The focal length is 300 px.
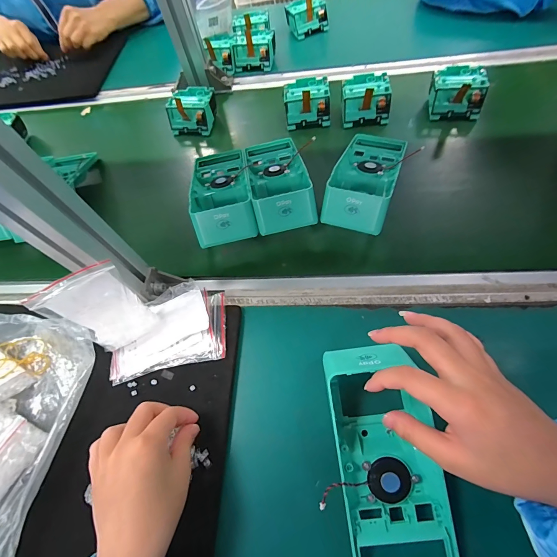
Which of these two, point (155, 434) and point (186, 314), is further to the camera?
point (186, 314)

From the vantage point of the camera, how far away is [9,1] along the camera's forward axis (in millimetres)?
675

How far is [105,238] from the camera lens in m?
0.292

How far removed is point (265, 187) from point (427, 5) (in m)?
0.608

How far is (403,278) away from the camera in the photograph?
0.356 metres

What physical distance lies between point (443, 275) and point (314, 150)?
27.7 centimetres

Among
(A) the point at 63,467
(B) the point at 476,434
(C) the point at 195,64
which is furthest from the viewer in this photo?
(C) the point at 195,64

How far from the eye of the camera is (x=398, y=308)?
1.105ft

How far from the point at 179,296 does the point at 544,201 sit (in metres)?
0.498

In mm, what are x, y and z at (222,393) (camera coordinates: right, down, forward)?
(-58, 119, 311)

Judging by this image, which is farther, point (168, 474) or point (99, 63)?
point (99, 63)

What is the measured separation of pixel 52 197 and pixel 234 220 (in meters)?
0.188

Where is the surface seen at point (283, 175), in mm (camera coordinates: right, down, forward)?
(8, -149, 436)

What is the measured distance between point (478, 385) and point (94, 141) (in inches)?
45.17

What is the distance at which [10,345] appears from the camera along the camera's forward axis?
35.9 centimetres

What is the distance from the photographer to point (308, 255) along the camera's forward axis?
40.0cm

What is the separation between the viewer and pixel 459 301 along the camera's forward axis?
13.24 inches

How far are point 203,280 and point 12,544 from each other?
0.954 ft

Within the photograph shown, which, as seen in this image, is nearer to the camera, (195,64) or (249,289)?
(249,289)

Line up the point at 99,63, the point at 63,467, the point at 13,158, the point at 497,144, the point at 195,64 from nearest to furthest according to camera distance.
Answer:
the point at 13,158 < the point at 63,467 < the point at 497,144 < the point at 195,64 < the point at 99,63

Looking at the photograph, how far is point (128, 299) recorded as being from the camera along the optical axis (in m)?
0.314

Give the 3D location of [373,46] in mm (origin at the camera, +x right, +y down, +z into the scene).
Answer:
(244, -590, 763)

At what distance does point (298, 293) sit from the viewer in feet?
1.196
